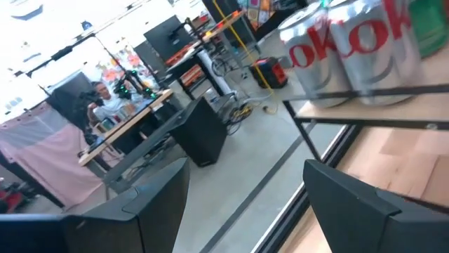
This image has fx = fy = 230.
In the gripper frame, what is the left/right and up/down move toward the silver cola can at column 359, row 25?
11.2 centimetres to the right, 7.4 centimetres up
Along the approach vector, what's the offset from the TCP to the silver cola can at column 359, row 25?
13.1 centimetres
